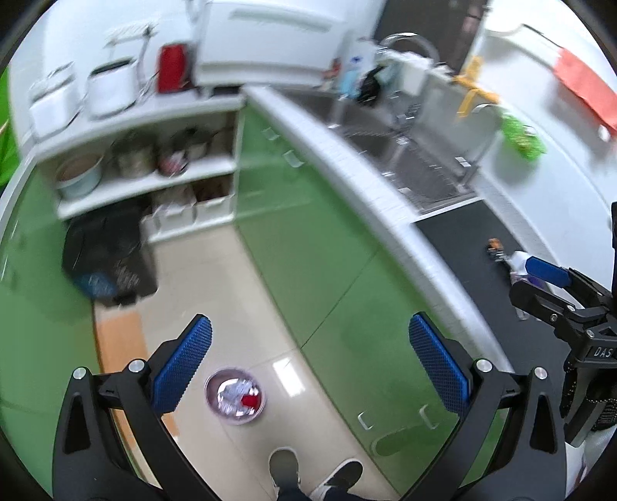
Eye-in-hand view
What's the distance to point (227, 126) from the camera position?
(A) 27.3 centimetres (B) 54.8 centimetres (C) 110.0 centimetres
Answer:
C
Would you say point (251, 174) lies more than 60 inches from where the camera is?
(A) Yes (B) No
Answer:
B
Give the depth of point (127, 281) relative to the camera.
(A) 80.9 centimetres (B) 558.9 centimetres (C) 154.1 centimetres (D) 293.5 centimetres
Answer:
A
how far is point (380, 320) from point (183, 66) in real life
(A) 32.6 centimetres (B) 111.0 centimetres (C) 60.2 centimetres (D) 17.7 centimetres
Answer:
B
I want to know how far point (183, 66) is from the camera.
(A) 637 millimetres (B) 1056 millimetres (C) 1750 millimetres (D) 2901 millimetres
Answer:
A
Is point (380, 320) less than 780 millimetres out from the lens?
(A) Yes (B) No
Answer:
A
